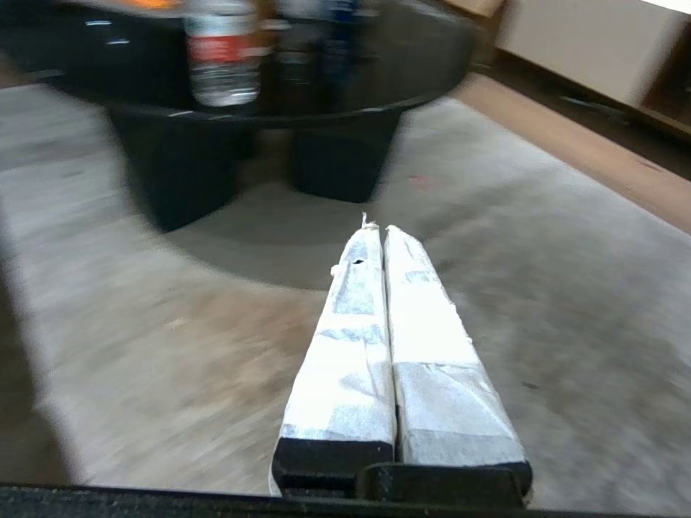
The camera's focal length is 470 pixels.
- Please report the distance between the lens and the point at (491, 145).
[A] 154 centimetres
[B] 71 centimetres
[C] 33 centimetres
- A
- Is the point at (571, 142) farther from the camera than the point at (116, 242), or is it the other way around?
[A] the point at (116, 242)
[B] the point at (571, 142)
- B
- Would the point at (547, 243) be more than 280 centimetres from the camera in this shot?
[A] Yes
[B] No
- B
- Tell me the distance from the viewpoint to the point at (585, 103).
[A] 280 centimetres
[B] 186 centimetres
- B
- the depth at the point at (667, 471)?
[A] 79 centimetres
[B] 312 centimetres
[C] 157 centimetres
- A
